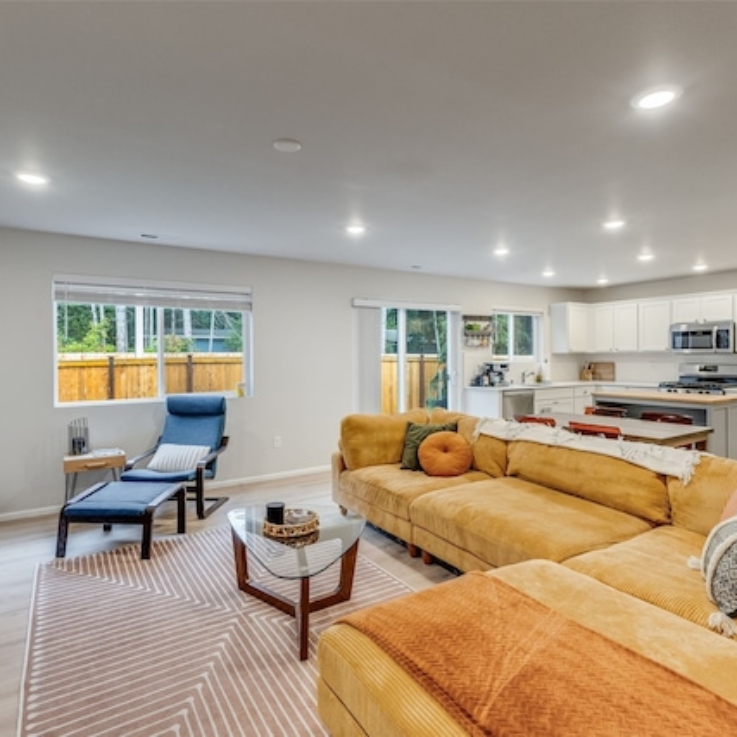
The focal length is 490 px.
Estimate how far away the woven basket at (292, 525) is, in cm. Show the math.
Edge pixels: (262, 526), (319, 526)
Actual size ≈ 29.9 cm
Size in pixels = 319 - 262 = 57 px
Distance = focal length · actual size / size in pixels = 490 · 29.9 / 57 = 257.0 cm
